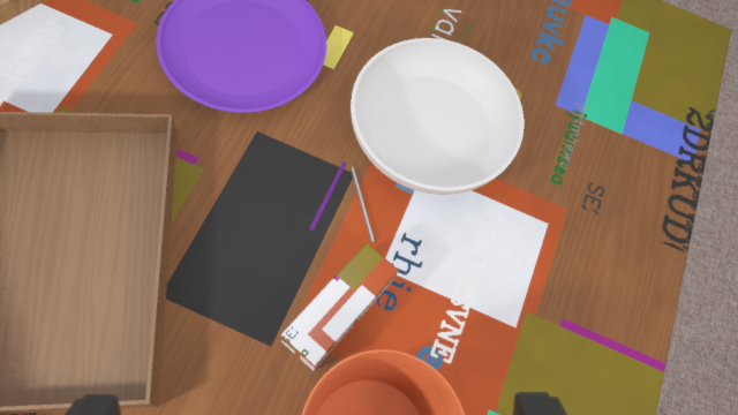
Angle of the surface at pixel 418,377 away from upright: 6 degrees
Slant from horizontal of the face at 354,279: 0 degrees
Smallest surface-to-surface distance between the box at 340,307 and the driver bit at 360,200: 0.011 meters
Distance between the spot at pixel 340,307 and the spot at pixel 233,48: 0.242 meters
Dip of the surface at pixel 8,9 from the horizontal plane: 90 degrees
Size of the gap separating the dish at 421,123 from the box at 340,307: 0.055 meters
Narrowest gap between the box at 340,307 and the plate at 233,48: 0.136 meters
